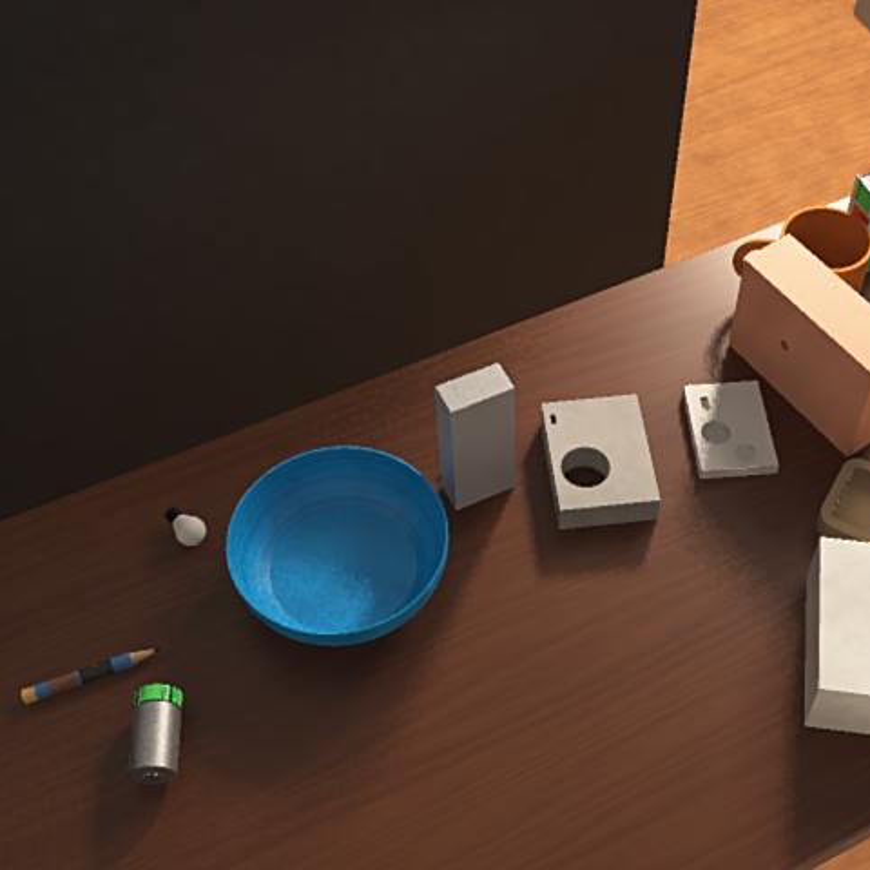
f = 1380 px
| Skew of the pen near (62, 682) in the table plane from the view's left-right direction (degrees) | 21 |
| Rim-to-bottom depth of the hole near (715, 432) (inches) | 0.4 |
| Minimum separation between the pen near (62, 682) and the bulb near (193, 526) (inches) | 3.4 |
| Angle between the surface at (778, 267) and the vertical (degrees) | 90 |
